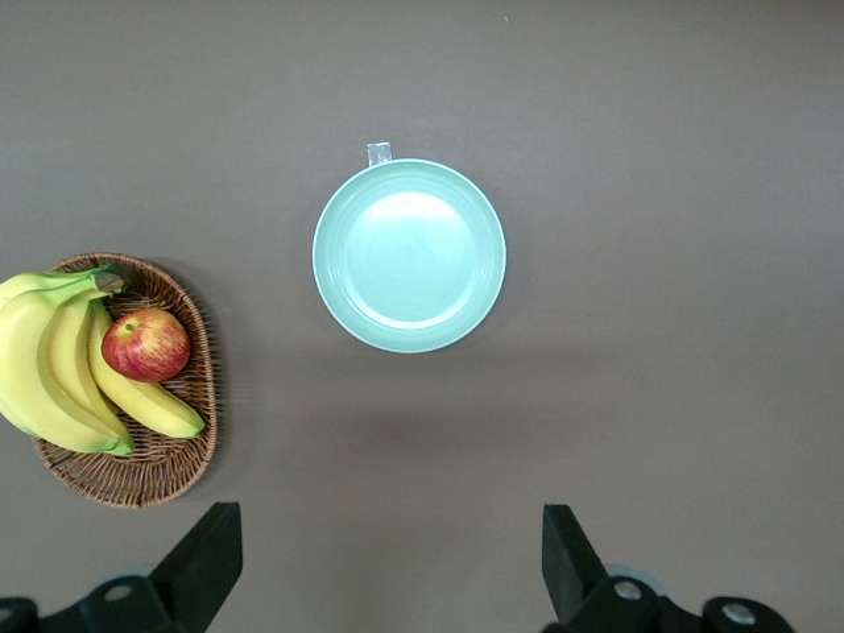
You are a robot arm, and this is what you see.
Please estimate the fingertips' distance from the plate @ 409,238. Roughly is fine. -> 40 cm.
Please estimate the fingertips' distance from the red apple @ 145,343. Roughly is fine. -> 42 cm.
